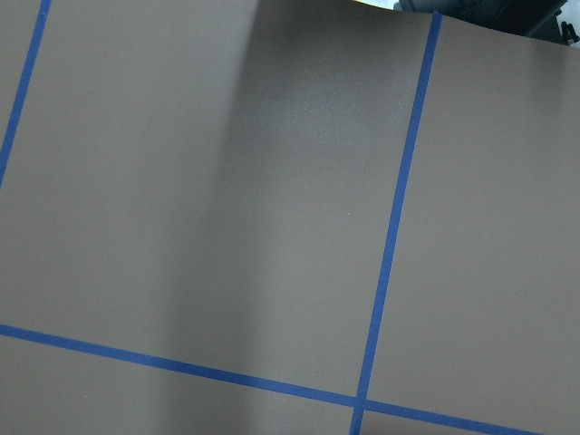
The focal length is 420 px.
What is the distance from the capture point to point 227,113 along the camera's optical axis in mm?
429

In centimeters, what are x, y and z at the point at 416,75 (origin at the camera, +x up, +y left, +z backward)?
(14.6, -13.1, -43.4)

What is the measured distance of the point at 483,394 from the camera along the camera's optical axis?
1.359 ft

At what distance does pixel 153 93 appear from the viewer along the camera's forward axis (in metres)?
0.43

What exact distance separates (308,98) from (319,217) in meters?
0.12

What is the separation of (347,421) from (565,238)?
0.29 m

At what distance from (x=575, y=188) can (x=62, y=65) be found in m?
0.54

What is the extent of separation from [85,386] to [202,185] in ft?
0.75

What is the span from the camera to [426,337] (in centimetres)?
41.7

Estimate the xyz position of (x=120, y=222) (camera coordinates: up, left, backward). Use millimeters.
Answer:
(-6, 170, -420)

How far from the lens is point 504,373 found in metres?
0.42

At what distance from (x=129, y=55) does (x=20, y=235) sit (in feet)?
0.70

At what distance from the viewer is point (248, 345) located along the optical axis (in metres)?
0.41

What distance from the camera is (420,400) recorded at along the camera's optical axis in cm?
41.3

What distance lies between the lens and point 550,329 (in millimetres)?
419

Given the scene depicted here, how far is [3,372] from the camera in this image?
0.41 m

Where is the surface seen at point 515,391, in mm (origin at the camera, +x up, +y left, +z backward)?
(-174, -224, -415)

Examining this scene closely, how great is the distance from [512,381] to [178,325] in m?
0.34
